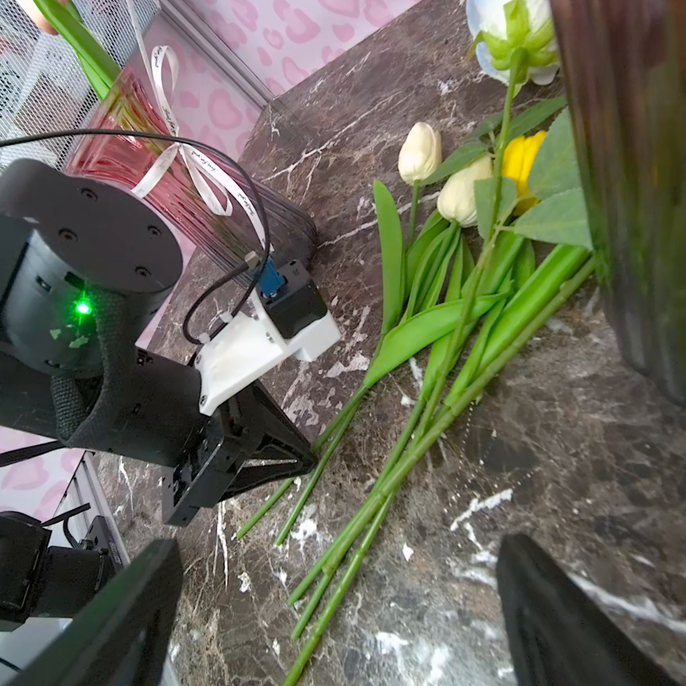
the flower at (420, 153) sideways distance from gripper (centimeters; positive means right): +6.9
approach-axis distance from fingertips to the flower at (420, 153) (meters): 0.288
